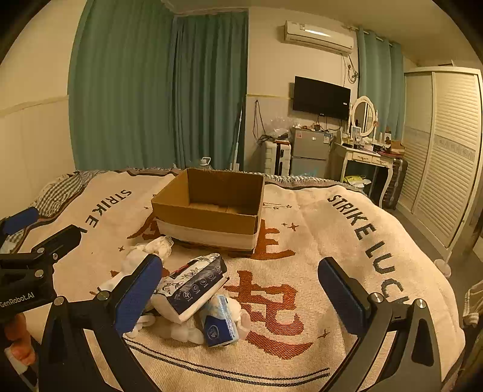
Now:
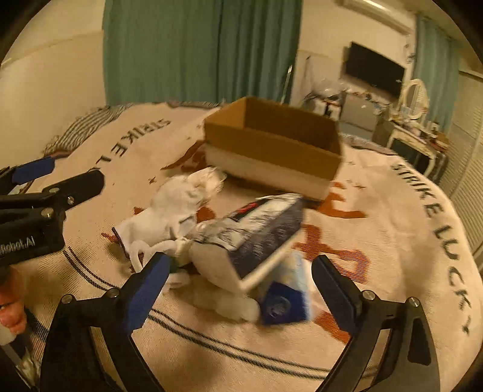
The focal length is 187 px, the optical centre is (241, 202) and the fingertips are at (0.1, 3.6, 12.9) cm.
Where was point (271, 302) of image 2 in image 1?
[208, 329]
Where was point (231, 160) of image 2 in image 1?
[175, 229]
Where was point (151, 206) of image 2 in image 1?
[121, 270]
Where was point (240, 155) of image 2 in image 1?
[180, 226]
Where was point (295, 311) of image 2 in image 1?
[223, 334]
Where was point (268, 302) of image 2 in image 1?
[207, 330]
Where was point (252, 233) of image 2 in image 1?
[181, 285]
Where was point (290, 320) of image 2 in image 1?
[222, 340]
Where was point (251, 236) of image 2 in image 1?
[181, 287]
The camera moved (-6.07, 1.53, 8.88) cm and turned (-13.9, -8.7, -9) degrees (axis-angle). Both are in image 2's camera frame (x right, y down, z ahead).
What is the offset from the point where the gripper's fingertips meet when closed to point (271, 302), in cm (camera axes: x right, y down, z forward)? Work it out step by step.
In image 1: (208, 329)
Lens distortion: too large to triangulate
Depth ≈ 15.7 cm
Right of the camera ≈ 2.8 cm
Down from the camera ≈ 9.5 cm
Offset = (right, down, depth) - fingertips = (2.8, 9.5, 15.7) - (0.1, 3.6, 12.9) = (2.7, 5.9, 2.8) cm
Between the fingers? no
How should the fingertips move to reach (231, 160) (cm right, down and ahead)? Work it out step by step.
In image 1: (175, 229)
Lens distortion: too large to triangulate
Depth ≈ 28.5 cm
Right of the camera ≈ -1.4 cm
Down from the camera ≈ -6.5 cm
Offset = (right, down, depth) - fingertips = (-1.4, -6.5, 28.5) - (0.1, 3.6, 12.9) = (-1.5, -10.1, 15.6) cm
Between the fingers? no
